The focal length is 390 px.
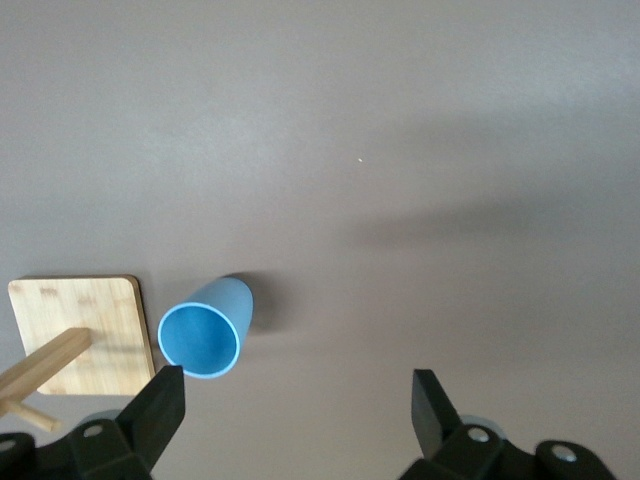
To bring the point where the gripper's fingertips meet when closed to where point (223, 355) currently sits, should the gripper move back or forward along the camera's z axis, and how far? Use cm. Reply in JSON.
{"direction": "forward", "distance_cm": 23.4}

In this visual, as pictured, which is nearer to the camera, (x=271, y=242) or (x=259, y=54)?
(x=259, y=54)

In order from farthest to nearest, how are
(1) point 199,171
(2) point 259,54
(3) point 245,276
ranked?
(3) point 245,276 > (1) point 199,171 > (2) point 259,54

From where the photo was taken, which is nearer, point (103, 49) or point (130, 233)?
point (103, 49)

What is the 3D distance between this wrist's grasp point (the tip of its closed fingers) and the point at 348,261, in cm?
28.2

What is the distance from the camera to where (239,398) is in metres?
0.498

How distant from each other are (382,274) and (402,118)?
17.0cm

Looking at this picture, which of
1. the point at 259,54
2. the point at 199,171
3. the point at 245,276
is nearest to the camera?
the point at 259,54

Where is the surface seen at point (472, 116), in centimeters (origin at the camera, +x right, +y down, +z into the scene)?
(15.1, -13.0, 39.1)

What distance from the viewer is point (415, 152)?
1.325 feet

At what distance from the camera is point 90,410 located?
519 mm

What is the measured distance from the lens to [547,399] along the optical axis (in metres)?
0.469

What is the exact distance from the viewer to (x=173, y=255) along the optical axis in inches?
17.80

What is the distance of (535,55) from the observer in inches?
14.67

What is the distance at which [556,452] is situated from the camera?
0.098 metres

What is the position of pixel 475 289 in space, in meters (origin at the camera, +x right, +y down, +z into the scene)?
(0.173, 0.051, 0.439)

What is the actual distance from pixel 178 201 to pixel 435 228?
0.942 feet

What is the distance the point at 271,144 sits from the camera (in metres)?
0.411

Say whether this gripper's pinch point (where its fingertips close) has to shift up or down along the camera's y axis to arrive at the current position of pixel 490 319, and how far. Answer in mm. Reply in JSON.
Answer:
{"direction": "down", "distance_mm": 25}

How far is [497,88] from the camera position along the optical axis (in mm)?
383

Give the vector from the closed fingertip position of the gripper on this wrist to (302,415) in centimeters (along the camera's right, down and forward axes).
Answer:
(-1.6, 15.9, 33.4)

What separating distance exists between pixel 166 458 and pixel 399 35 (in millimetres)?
600

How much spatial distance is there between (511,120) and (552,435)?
389mm

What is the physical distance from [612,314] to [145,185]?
54.7cm

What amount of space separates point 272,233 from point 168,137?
0.499 feet

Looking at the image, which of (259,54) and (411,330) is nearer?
(259,54)

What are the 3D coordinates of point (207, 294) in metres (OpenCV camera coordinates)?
(-0.115, 0.050, 0.383)
